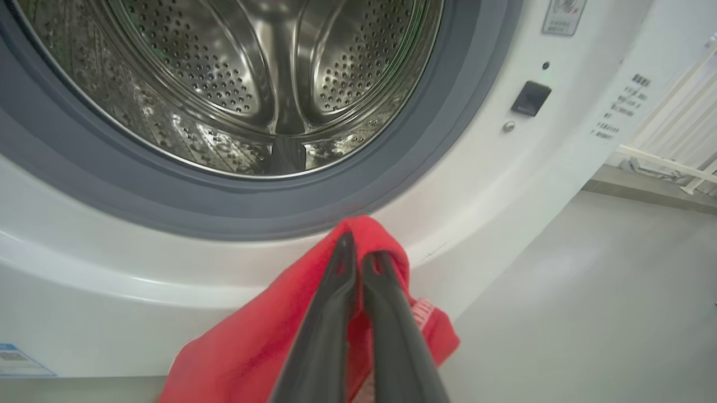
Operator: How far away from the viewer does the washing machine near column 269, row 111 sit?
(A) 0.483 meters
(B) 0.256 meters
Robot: (A)
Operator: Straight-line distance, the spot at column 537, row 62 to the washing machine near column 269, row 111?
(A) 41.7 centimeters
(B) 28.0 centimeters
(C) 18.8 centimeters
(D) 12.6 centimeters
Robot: (A)
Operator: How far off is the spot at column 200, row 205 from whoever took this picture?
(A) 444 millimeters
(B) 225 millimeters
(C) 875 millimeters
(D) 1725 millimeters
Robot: (B)
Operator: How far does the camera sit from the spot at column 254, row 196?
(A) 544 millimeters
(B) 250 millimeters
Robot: (B)
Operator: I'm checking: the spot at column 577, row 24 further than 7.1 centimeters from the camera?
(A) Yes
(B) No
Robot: (A)
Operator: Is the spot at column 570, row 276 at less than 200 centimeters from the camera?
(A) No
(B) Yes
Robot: (B)
